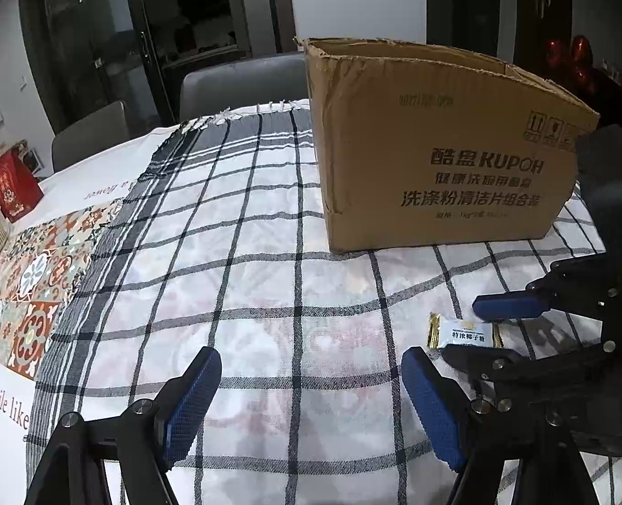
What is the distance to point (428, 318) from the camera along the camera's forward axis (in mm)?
180

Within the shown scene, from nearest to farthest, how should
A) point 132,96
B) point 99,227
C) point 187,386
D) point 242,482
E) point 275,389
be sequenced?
point 187,386 → point 242,482 → point 275,389 → point 99,227 → point 132,96

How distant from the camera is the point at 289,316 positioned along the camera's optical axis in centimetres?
19.2

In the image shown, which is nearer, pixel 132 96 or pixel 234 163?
pixel 234 163

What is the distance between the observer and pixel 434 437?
0.072m

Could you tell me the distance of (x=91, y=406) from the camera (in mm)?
144

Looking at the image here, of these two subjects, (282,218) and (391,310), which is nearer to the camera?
(391,310)

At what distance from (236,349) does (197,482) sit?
9.5 centimetres

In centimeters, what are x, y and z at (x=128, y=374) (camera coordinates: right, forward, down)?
(-13.9, 16.5, 8.9)

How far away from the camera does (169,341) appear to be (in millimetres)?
184

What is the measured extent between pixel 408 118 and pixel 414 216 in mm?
79

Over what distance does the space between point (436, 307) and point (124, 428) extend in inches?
7.69

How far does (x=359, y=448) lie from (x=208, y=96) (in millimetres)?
703

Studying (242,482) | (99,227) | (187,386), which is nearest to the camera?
(187,386)

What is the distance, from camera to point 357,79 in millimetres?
124

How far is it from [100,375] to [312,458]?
0.582ft

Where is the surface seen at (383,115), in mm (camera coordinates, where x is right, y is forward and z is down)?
(40, 139, -77)

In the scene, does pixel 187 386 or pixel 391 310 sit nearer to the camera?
pixel 187 386

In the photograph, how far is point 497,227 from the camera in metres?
0.208

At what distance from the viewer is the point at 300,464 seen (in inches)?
4.84

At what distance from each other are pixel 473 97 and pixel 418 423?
193mm

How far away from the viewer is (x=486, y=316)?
0.168 m

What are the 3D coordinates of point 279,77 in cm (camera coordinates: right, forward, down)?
(-7.2, 55.1, -40.3)
